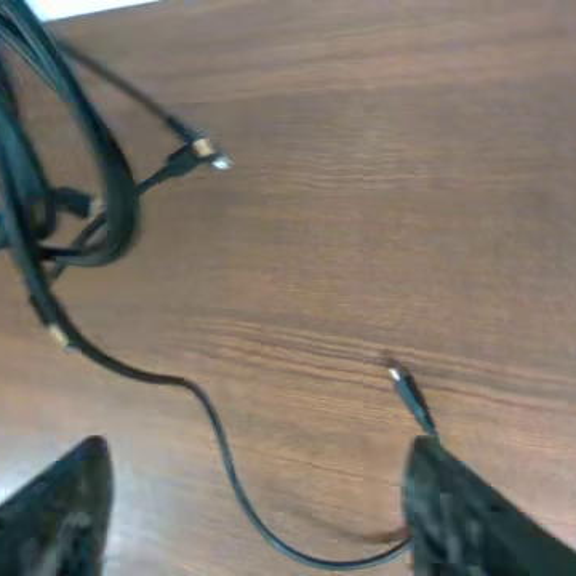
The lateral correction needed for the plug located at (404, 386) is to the right.
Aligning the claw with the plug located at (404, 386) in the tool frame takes 0.11 m to the right and 0.17 m down.
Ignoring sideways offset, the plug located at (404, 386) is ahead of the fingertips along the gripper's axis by 0.26 m.
